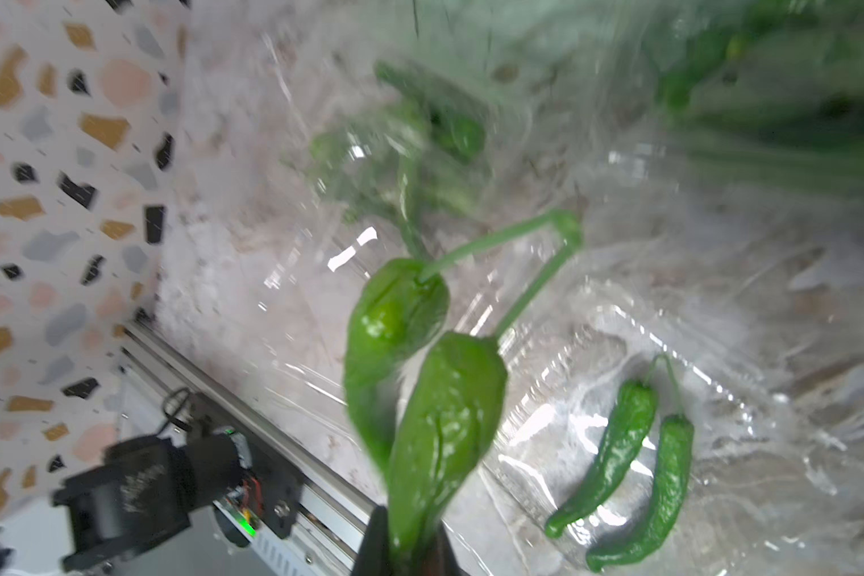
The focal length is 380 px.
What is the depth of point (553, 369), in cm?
24.9
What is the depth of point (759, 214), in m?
0.193
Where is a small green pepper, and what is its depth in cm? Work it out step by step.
Position in the image: (638, 400)
Opposite edges: (573, 522), (648, 385)
Size in the image = sqrt((648 - 573)**2 + (522 - 385)**2) = 156 px
True size ~ 8.8 cm
Depth = focal length * true size / size in the image = 380 * 8.8 / 156 = 21.4 cm
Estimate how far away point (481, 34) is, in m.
0.269
